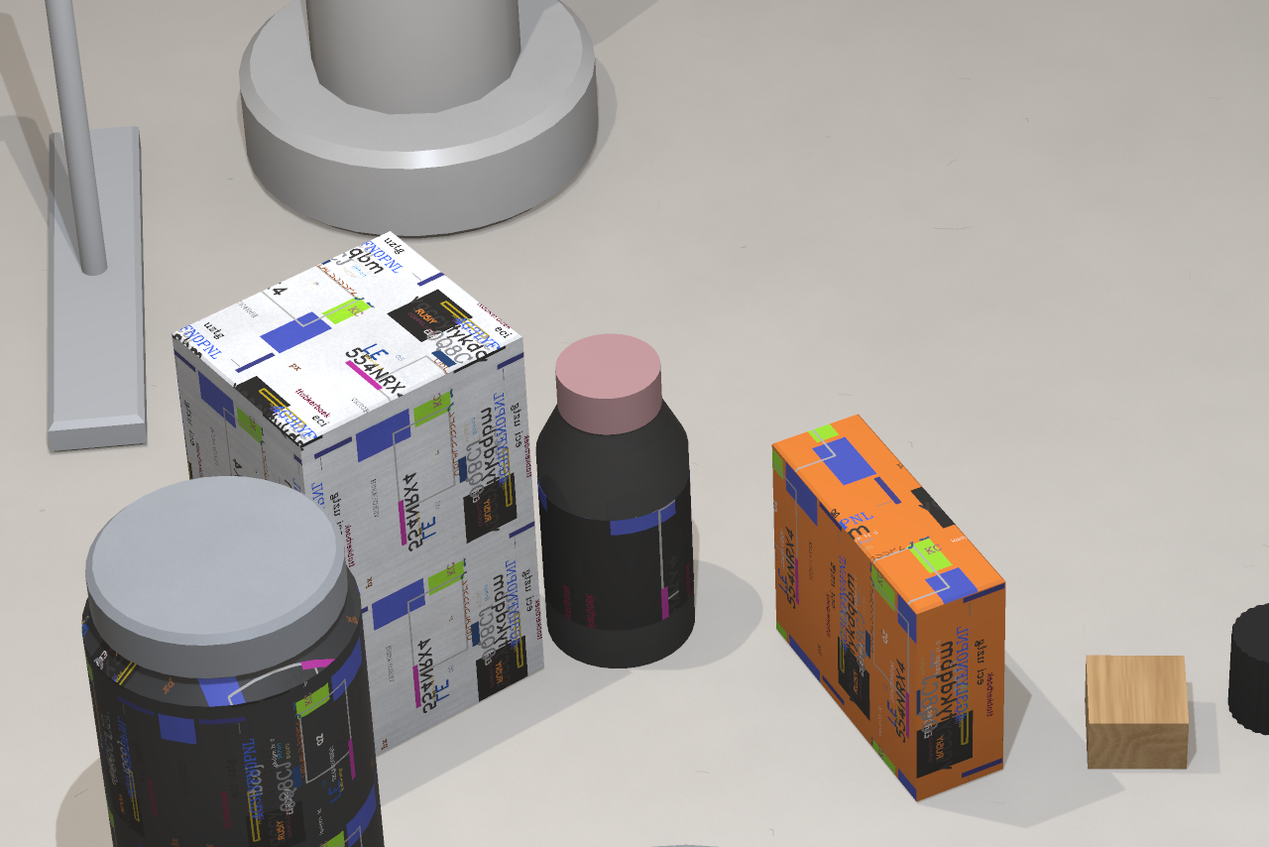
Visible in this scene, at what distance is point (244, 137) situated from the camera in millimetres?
1620

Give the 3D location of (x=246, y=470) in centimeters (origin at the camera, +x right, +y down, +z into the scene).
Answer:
(-10.8, 1.3, 133.0)

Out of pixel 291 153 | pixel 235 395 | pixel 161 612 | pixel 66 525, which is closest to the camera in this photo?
pixel 161 612

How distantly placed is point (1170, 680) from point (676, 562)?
0.146 m

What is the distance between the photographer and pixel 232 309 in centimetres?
133.9

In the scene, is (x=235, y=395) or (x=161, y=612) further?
(x=235, y=395)

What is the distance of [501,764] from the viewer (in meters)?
1.372

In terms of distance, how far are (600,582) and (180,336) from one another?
145mm

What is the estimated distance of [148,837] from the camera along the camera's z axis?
1246mm

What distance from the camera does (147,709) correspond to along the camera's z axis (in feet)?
3.982

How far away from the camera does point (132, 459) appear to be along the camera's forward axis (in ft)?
4.878

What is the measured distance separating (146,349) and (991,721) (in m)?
0.333

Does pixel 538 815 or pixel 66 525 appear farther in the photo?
pixel 66 525

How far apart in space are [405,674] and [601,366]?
104 mm

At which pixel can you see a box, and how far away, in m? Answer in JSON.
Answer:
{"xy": [889, 606], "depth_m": 1.325}

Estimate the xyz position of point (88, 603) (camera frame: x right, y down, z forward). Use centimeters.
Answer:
(-14.1, 4.7, 123.8)

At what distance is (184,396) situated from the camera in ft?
4.408

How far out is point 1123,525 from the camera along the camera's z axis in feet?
4.740
